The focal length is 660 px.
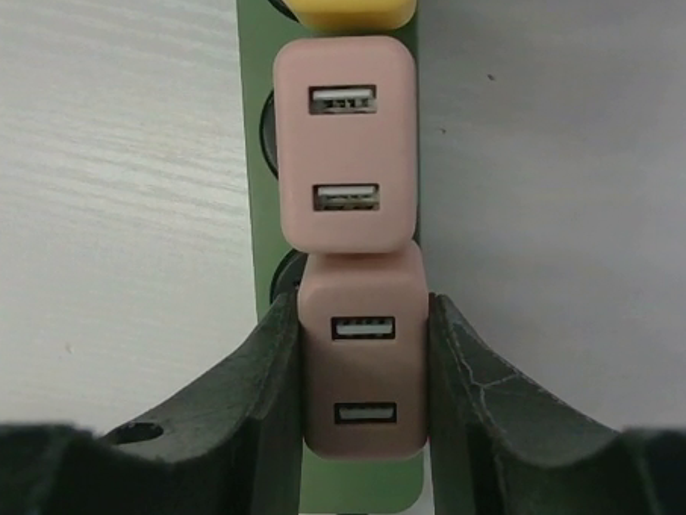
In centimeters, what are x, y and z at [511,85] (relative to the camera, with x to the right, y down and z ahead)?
(4.9, -5.0, 18.6)

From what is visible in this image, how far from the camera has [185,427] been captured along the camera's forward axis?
7.7cm

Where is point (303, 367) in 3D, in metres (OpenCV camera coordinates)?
(-0.006, 0.018, 0.107)

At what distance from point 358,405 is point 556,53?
0.381ft

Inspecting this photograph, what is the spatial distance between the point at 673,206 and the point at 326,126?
0.408ft

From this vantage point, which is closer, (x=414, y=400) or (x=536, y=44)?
(x=414, y=400)

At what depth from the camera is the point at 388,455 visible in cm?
13.4

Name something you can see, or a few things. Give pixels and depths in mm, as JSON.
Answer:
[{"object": "darker pink plug", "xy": [367, 368], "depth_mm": 129}]

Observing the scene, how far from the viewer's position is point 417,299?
12.6 centimetres

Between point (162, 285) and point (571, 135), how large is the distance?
0.135 m

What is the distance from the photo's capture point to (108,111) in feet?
0.660

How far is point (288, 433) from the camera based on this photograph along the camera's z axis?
93 mm

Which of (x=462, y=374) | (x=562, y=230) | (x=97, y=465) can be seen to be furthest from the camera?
(x=562, y=230)

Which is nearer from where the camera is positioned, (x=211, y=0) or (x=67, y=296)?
(x=211, y=0)

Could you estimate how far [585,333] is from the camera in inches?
7.98

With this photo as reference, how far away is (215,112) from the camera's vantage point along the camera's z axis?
19.8 cm

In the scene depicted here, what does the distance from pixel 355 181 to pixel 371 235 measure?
1.1 cm

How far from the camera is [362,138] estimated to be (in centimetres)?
11.9
